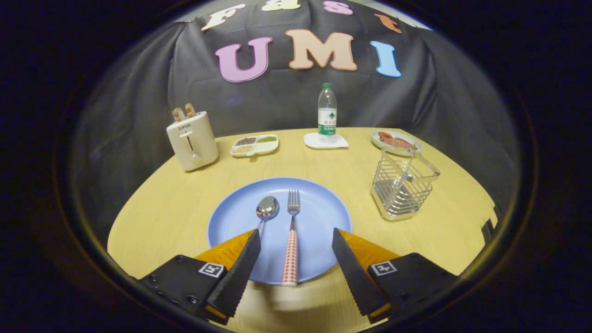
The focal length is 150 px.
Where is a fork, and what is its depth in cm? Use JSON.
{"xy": [291, 236], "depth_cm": 17.7}
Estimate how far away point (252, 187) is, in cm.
26.7
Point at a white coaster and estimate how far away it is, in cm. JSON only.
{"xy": [325, 141], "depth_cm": 49.9}
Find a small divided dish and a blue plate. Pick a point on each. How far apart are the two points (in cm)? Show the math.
Small divided dish: pixel (255, 144), depth ≈ 47.8 cm
Blue plate: pixel (319, 217), depth ≈ 22.3 cm
Gap in the image plane ≈ 25.5 cm
Depth gap = 47.8 - 22.3 = 25.5 cm
Straight-line distance = √(gap in the image plane² + depth gap²) = √(25.5² + 25.5²) = 36.1 cm
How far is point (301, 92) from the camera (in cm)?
63.5
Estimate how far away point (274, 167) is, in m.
0.381
